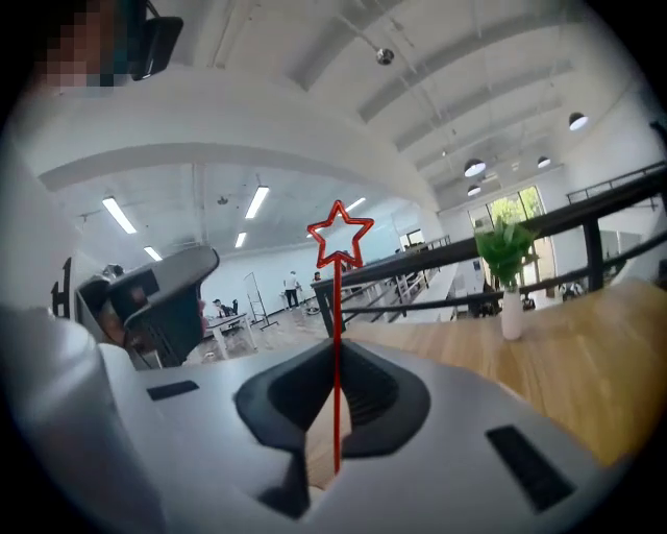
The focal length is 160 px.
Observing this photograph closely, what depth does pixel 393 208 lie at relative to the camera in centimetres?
542.8

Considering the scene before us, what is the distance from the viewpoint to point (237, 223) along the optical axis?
478.0cm

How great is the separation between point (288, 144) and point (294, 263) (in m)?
5.866

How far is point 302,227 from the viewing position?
264.01 inches

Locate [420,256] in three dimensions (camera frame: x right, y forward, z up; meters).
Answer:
(0.353, 0.621, 0.031)

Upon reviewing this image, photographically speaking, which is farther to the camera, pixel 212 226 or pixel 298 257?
pixel 298 257

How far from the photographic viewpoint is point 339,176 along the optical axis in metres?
1.773

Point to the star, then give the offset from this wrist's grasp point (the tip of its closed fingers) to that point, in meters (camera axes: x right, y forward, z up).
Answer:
(341, 235), offset (0.165, 5.682, 1.103)

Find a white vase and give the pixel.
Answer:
(512, 316)

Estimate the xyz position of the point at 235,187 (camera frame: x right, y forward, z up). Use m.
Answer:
(-2.411, 3.132, 1.801)

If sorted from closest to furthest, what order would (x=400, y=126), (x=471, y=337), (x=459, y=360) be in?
1. (x=459, y=360)
2. (x=471, y=337)
3. (x=400, y=126)

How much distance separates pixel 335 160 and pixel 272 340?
11.541 feet

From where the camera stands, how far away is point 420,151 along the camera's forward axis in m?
3.674

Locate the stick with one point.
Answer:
(337, 312)

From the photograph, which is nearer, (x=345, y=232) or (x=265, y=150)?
(x=265, y=150)

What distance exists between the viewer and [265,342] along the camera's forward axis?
10.028 ft

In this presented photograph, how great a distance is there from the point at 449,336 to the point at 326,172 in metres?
1.795

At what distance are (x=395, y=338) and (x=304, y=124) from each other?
2.066m

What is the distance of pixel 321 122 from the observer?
1.598 meters

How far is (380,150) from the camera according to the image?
270.5 cm
